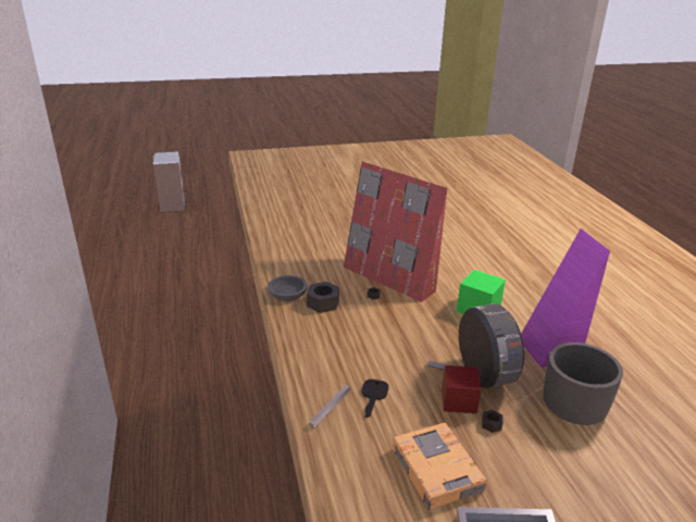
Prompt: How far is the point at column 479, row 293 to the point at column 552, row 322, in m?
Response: 0.10

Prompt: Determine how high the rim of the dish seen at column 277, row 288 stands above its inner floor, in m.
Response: 0.01

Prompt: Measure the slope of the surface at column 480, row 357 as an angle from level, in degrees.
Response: 90

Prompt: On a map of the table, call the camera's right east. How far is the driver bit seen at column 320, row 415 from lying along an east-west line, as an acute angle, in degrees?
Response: 57

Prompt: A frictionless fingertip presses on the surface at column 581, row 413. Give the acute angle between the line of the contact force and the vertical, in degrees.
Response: 85

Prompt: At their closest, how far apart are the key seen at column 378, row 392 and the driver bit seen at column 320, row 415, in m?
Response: 0.01

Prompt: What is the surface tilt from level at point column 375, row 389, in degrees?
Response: 1

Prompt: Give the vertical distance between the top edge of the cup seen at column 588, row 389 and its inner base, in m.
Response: 0.05

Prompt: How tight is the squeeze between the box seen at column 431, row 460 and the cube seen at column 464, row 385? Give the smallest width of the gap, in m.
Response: 0.03

